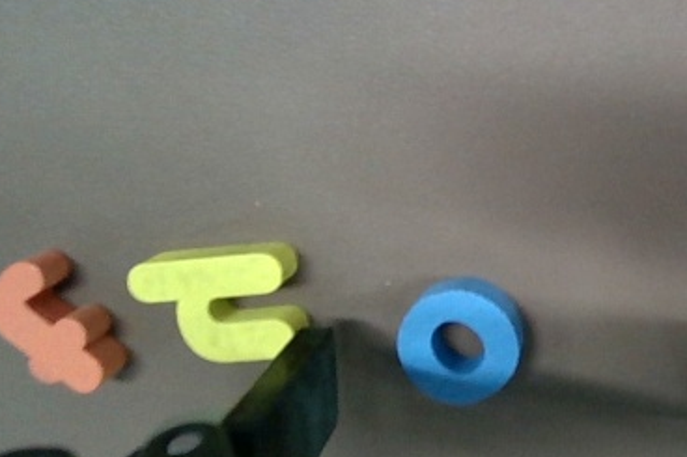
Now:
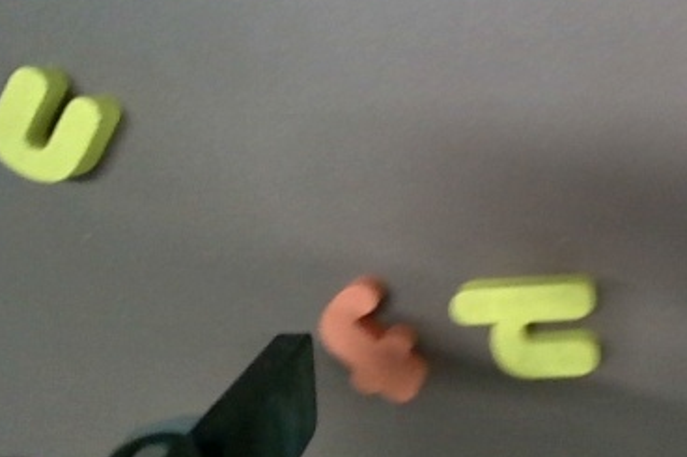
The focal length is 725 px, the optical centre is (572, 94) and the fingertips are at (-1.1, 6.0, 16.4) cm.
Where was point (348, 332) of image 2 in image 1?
[18, 314]
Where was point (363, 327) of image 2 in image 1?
[36, 308]
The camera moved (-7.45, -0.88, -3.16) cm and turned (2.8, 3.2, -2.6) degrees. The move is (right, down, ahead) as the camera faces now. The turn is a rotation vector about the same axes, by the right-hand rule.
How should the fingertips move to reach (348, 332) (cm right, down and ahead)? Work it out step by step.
In image 1: (18, 314)
Lens distortion: small
Corrected for the turn = (18, 314) rotated by (-2.8, -3.2, 2.6) degrees = (-70, 337)
Disparity in x = -70 - 348 = -418 px
Pixels from centre = -70 - 572 = -642 px
Depth = (focal length * move right - pixels from centre * move ahead) / disparity = (725 * (-7.45) - (-642) * (-3.16)) / (-418) = (-5401.25 - 2028.72) / (-418) = -7429.97 / (-418) = 17.8 cm
Right of the camera = (x - centre x) * depth / focal length = (348 - 572) * 17.8 / 725 = -5.5 cm
Down from the camera = (y - centre y) * depth / focal length = (332 - 94) * 17.8 / 725 = 5.8 cm
Offset = (right, down, depth) - fingertips = (-5.5, 5.8, 17.8) - (-1.1, 6.0, 16.4) = (-4.4, -0.2, 1.4) cm
Between the fingers? maybe
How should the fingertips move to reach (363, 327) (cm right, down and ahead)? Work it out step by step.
In image 1: (36, 308)
Lens distortion: small
Corrected for the turn = (36, 308) rotated by (-2.8, -3.2, 2.6) degrees = (-49, 331)
Disparity in x = -49 - 363 = -412 px
Pixels from centre = -49 - 572 = -621 px
Depth = (focal length * move right - pixels from centre * move ahead) / disparity = (725 * (-7.45) - (-621) * (-3.16)) / (-412) = (-5401.25 - 1962.36) / (-412) = -7363.61 / (-412) = 17.9 cm
Right of the camera = (x - centre x) * depth / focal length = (363 - 572) * 17.9 / 725 = -5.2 cm
Down from the camera = (y - centre y) * depth / focal length = (327 - 94) * 17.9 / 725 = 5.8 cm
Offset = (right, down, depth) - fingertips = (-5.2, 5.8, 17.9) - (-1.1, 6.0, 16.4) = (-4.1, -0.2, 1.5) cm
Between the fingers? no
